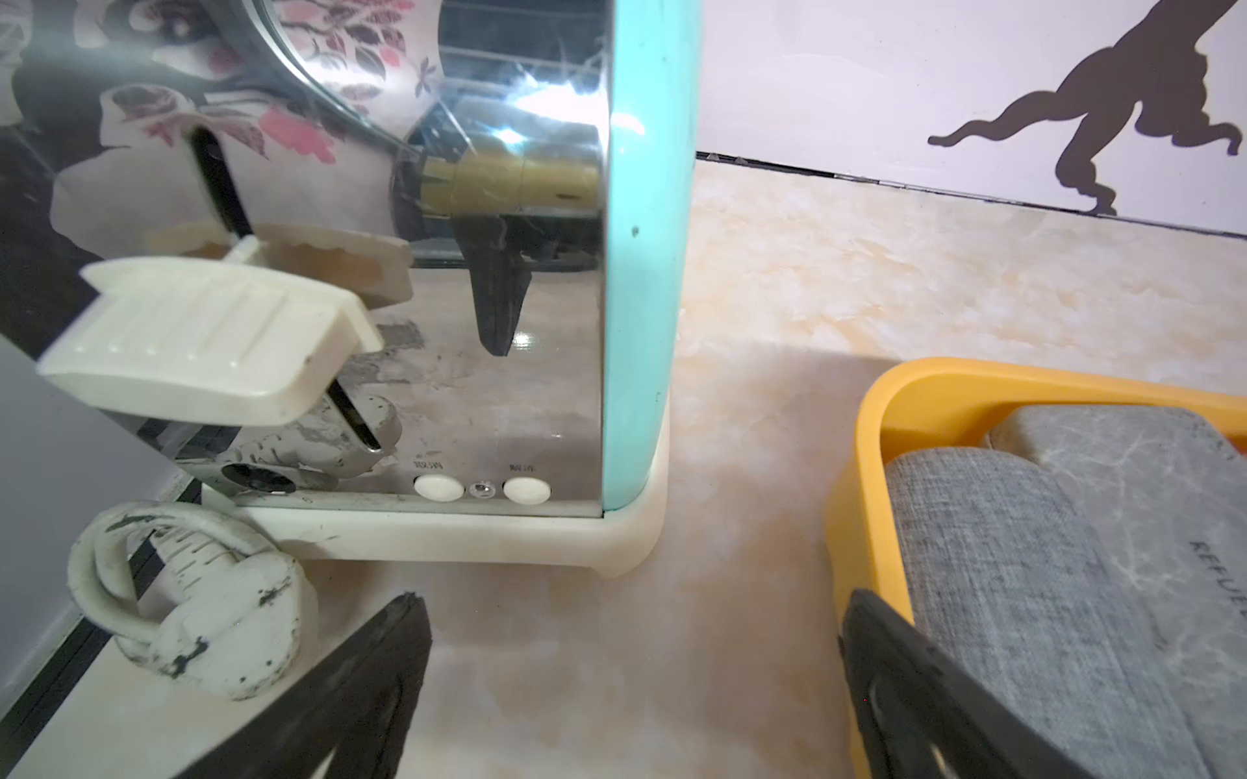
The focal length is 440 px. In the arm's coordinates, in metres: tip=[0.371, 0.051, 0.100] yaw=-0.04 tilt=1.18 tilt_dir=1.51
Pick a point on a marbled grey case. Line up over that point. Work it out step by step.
Marbled grey case: at (1113, 457)
Where the gripper would land: (613, 684)
Offset right in the picture ≈ 0.166 m
Offset up in the picture ≈ 0.053 m
Picture right, in the arm's axes = (cos(yaw), sin(yaw)) = (cos(-0.04), sin(-0.04)) = (0.999, -0.040)
Picture up, in the arm's axes = (-sin(yaw), cos(yaw)) = (0.040, 0.999)
Move = offset right * picture right + offset up * picture up = 0.166 * (0.999, -0.040) + 0.053 * (0.040, 0.999) = (0.168, 0.046) m
New position = tip + move = (0.371, 0.051) + (0.168, 0.046) = (0.539, 0.097) m
Distance to move = sqrt(0.168^2 + 0.046^2) = 0.174 m
Lined up before the move (within 0.02 m)? 0.174 >= 0.02, so no
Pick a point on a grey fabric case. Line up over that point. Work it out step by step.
Grey fabric case: at (1012, 574)
Where the gripper would land: (613, 684)
Offset right in the picture ≈ 0.105 m
Offset up in the picture ≈ 0.015 m
Picture right, in the arm's axes = (cos(yaw), sin(yaw)) = (cos(-0.04), sin(-0.04)) = (0.999, -0.040)
Picture up, in the arm's axes = (-sin(yaw), cos(yaw)) = (0.040, 0.999)
Move = offset right * picture right + offset up * picture up = 0.105 * (0.999, -0.040) + 0.015 * (0.040, 0.999) = (0.105, 0.011) m
New position = tip + move = (0.371, 0.051) + (0.105, 0.011) = (0.476, 0.062) m
Distance to move = sqrt(0.105^2 + 0.011^2) = 0.106 m
Lined up before the move (within 0.02 m)? 0.106 >= 0.02, so no
